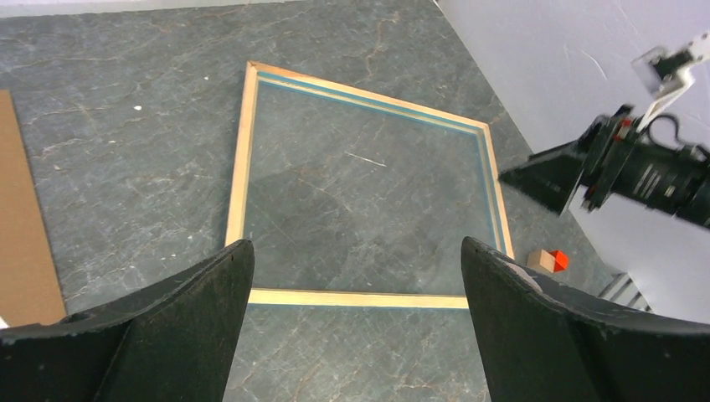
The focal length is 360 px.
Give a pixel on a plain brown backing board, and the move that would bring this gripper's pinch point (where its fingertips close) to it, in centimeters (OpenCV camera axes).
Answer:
[20,227], offset (-33.1, 0.6, 20.2)

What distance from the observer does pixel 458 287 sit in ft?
1.760

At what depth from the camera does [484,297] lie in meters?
0.119

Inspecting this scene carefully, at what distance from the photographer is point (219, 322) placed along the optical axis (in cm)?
11.1

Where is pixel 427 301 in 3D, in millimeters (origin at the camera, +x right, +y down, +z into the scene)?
(89, 134, 484)

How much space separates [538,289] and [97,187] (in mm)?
454

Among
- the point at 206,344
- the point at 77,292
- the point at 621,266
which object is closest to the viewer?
the point at 206,344

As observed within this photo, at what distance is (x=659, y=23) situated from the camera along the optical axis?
54.5cm

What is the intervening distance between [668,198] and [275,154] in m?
0.435

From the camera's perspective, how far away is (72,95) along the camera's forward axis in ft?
1.374

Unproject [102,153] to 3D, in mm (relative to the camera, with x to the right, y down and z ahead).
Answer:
(-295, -55, 409)

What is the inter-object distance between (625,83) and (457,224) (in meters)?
0.375

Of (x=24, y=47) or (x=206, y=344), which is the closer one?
(x=206, y=344)

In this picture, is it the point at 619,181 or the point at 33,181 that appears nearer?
the point at 619,181

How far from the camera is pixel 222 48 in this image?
524 mm

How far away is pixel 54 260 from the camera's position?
0.356m

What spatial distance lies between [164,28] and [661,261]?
90.6cm

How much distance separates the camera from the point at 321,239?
478mm
